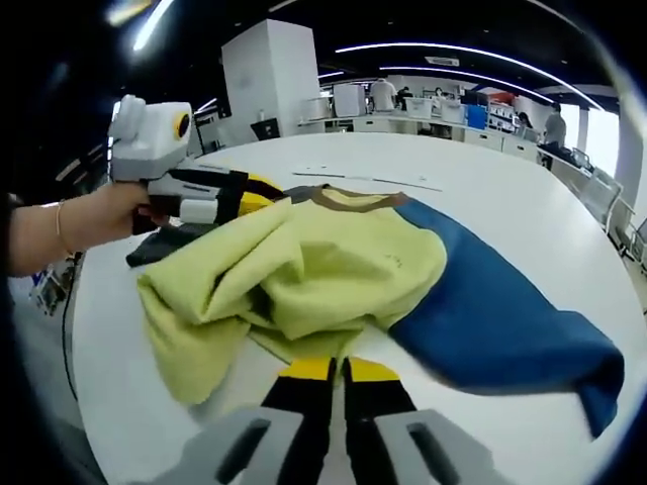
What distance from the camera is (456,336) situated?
0.376ft

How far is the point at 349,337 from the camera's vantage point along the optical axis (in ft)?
0.42

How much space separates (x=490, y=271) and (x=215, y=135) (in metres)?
6.51

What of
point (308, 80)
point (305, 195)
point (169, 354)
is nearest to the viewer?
point (169, 354)

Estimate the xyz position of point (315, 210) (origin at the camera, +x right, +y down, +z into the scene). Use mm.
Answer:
(-24, -60, 263)

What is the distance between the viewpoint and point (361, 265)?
0.13 metres

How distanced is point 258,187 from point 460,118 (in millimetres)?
2310

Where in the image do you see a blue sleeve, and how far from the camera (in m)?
(494,324), 0.112 m

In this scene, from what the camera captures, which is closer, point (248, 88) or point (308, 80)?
point (248, 88)

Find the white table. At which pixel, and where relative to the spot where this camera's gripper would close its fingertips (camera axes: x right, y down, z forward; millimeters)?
(486, 192), offset (250, -169, 157)

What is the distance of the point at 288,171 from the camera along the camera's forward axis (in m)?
0.45

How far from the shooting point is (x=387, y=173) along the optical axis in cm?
36.7

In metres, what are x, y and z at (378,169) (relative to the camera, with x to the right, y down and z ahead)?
(0.086, -0.176, 0.387)

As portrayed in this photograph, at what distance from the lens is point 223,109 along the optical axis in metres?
2.45

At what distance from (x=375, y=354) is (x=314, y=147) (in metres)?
0.70

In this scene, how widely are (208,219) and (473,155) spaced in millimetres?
696

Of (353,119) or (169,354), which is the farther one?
(353,119)

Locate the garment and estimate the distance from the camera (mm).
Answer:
(333, 277), 133 mm

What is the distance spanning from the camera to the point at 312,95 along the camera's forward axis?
251.6cm

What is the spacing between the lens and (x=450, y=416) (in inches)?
3.21
